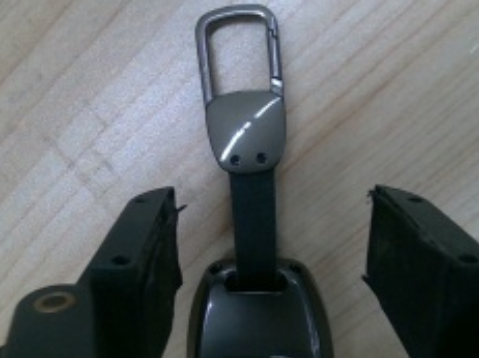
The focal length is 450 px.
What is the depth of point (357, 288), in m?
0.130
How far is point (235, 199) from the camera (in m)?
0.102
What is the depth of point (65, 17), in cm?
12.3
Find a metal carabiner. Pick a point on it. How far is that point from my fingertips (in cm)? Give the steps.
Where the fingertips would meet: at (269, 222), depth ≈ 11.2 cm
Metal carabiner: at (245, 112), depth ≈ 11.4 cm
Forward = object depth - fingertip depth = 11.4 - 11.2 = 0.2 cm
Right of the fingertips ≈ -0.6 cm
Down from the fingertips ≈ -2.8 cm
Straight-line distance = sqrt(forward^2 + right^2 + down^2) = sqrt(0.2^2 + (-0.6)^2 + (-2.8)^2) = 2.9 cm
